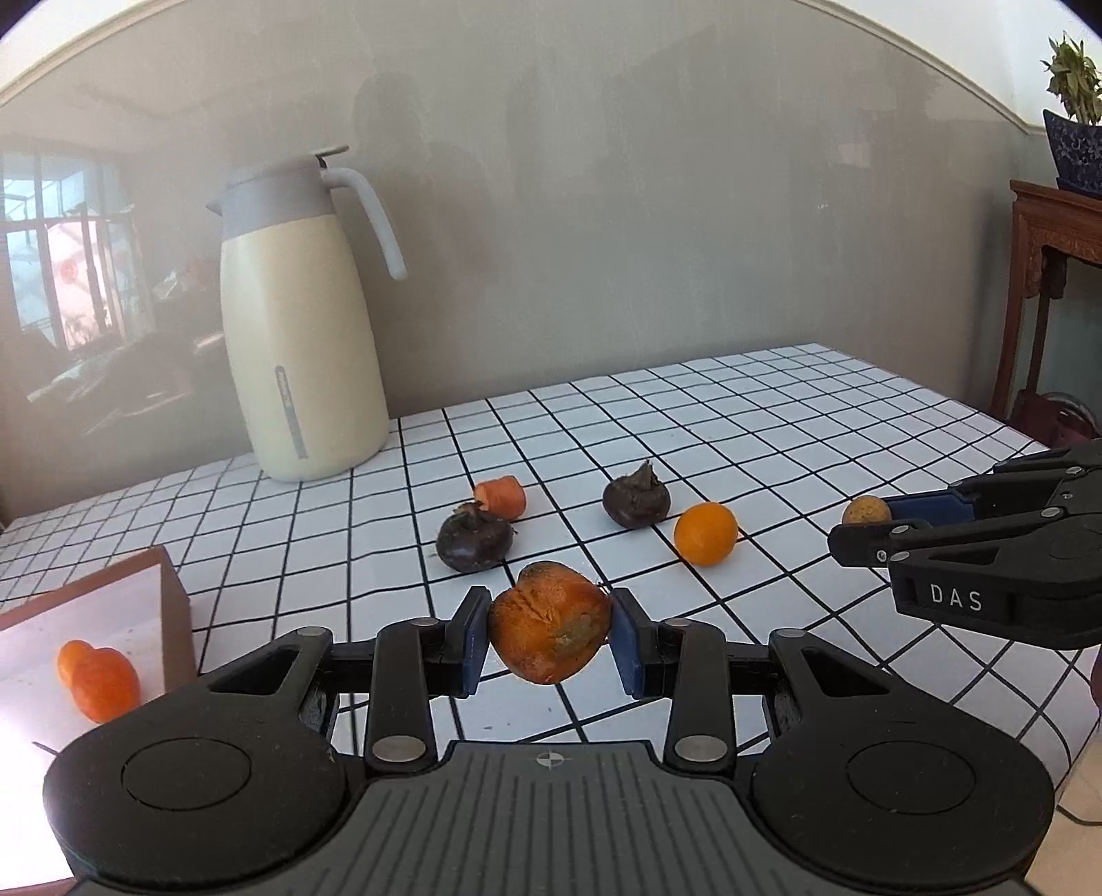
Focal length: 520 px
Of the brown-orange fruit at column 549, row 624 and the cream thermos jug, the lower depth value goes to the brown-orange fruit.
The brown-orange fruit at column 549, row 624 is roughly 0.033 m across.
